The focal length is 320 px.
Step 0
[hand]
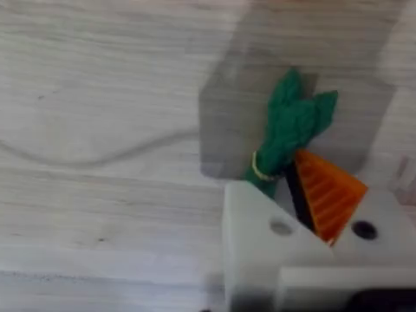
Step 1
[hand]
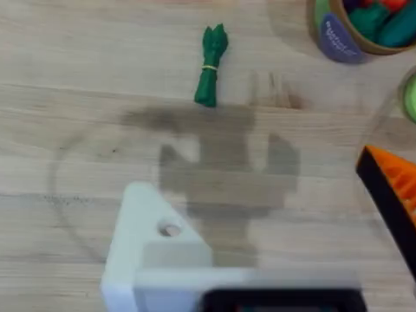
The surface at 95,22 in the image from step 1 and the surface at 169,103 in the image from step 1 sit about 14.9 cm from each other.
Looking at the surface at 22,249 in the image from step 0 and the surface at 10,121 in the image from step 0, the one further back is the surface at 22,249 in the image from step 0.
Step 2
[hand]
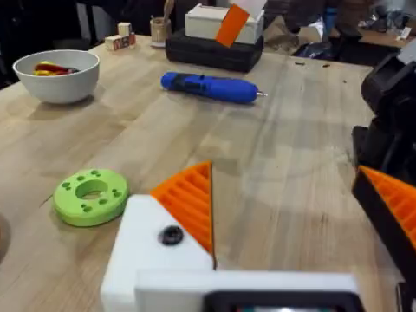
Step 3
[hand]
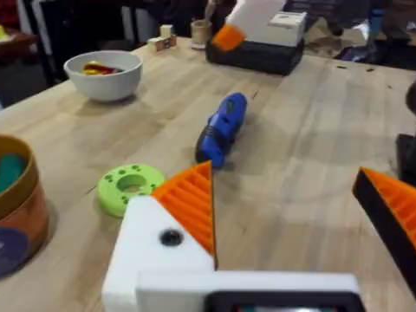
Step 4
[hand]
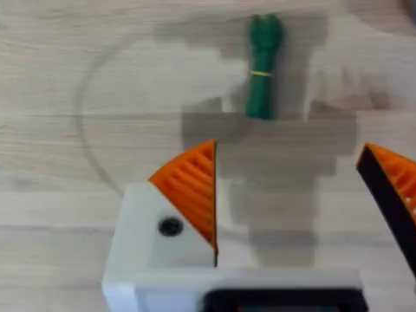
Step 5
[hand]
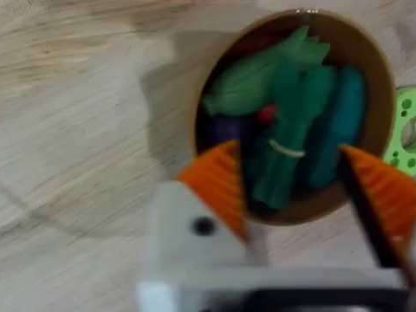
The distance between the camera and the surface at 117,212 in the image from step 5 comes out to 29.7 cm.
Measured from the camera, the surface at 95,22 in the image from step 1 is 43.5 cm away.
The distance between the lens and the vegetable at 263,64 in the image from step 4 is 30.7 cm.
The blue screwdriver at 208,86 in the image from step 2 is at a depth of 63.9 cm.
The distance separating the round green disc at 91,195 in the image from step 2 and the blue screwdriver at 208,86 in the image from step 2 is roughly 33.6 cm.
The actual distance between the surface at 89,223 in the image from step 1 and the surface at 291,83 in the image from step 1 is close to 33.9 cm.
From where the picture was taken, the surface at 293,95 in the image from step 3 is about 69.0 cm away.
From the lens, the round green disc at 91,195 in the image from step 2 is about 40.5 cm away.
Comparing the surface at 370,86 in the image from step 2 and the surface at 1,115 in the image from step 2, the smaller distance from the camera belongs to the surface at 370,86 in the image from step 2.
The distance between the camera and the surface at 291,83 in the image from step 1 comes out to 45.1 cm.
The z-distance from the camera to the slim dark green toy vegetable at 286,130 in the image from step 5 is 23.2 cm.
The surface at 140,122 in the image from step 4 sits 35.2 cm from the camera.
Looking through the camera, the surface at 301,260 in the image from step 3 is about 34.0 cm away.
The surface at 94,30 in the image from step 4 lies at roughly 34.8 cm from the camera.
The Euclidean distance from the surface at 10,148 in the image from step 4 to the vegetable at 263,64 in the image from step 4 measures 30.1 cm.
